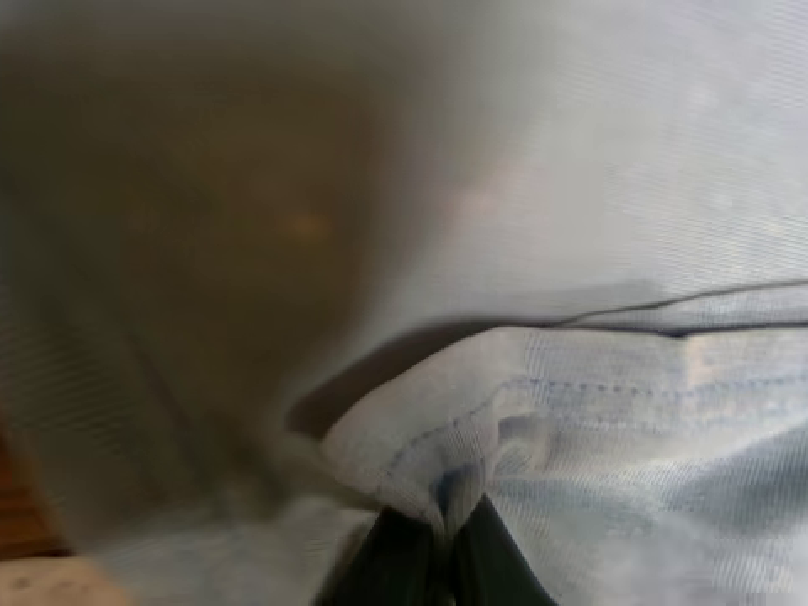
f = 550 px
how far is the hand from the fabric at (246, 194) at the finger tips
Around 59 mm, I'd say.

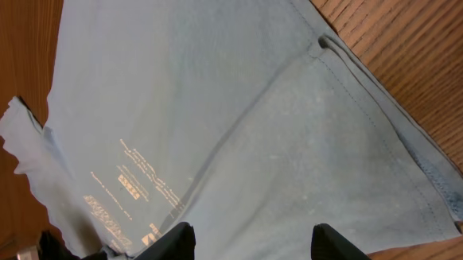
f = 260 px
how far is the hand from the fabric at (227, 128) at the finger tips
Around 146 mm, I'd say.

